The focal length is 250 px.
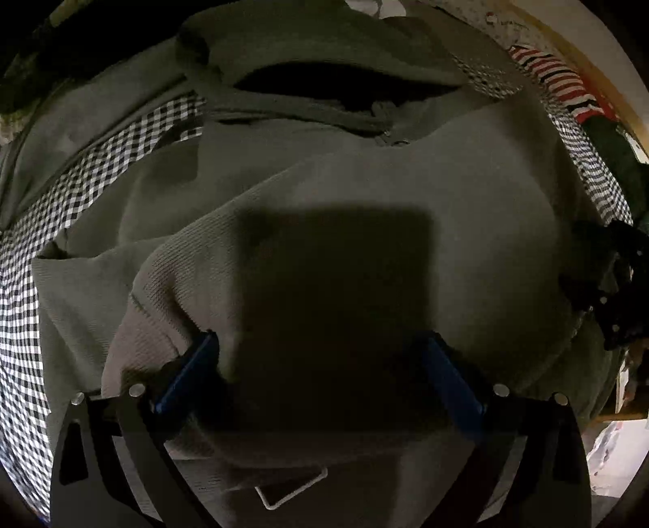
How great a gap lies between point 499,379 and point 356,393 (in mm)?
71

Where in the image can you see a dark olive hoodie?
(345, 178)

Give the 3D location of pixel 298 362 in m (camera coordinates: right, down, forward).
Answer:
(-0.009, 0.037, 0.097)

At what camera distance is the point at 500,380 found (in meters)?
0.089

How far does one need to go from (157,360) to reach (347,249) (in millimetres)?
101

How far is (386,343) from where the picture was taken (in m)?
0.101

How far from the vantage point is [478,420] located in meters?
0.055

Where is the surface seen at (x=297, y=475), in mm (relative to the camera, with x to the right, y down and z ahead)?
(-11, 94, 86)

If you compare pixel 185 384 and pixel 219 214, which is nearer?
pixel 185 384

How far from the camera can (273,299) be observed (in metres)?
0.104

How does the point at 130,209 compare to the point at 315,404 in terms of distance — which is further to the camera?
the point at 130,209

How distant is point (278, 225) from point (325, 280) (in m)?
0.033

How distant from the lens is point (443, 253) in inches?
4.42

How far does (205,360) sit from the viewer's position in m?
0.089

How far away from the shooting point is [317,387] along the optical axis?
0.307 ft

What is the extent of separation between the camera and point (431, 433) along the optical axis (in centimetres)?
8.5

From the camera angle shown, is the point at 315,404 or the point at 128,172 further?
the point at 128,172

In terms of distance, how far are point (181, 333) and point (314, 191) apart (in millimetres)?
89
